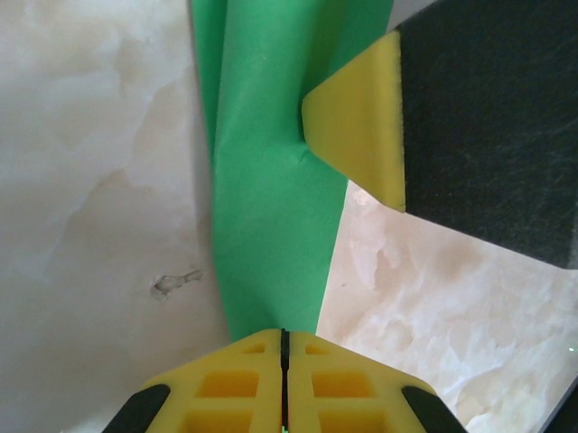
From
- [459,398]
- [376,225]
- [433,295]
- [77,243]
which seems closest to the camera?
[77,243]

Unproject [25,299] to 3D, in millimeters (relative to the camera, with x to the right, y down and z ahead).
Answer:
(-56, 17, 77)

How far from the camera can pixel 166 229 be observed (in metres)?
0.090

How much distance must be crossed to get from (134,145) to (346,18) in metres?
0.072

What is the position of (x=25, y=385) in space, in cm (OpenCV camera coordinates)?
(-5.8, 3.7, 7.9)

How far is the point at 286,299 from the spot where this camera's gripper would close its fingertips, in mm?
16

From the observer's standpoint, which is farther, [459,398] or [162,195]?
[459,398]

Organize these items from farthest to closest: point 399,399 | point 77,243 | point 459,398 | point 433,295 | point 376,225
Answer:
1. point 459,398
2. point 433,295
3. point 376,225
4. point 77,243
5. point 399,399

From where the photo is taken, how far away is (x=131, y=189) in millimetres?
84

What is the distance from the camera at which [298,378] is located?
0.220 ft

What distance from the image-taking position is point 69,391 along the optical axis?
84mm

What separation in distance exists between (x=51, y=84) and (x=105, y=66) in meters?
0.011

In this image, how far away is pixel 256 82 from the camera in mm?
92

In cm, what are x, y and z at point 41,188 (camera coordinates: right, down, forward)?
(-5.2, -0.7, 7.5)

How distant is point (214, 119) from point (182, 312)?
0.169 ft

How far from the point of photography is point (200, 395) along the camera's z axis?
6.5 centimetres

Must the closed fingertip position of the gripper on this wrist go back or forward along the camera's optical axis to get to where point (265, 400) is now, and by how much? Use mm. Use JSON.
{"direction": "back", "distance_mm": 34}

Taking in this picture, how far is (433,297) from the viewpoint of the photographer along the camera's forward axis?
0.479ft

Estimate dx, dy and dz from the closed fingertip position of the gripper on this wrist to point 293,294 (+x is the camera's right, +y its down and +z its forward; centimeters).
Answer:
(0.2, -1.2, 1.4)

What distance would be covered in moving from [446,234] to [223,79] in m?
0.107

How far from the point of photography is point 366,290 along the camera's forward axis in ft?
0.416

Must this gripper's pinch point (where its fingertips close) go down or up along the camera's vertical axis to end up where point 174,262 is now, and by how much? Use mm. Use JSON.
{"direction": "up", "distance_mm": 23}

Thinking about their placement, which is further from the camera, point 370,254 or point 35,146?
point 370,254

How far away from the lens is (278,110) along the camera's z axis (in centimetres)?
9.6

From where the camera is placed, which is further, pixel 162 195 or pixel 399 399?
pixel 162 195

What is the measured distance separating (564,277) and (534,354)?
0.047 meters

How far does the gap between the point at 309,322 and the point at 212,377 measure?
0.047m
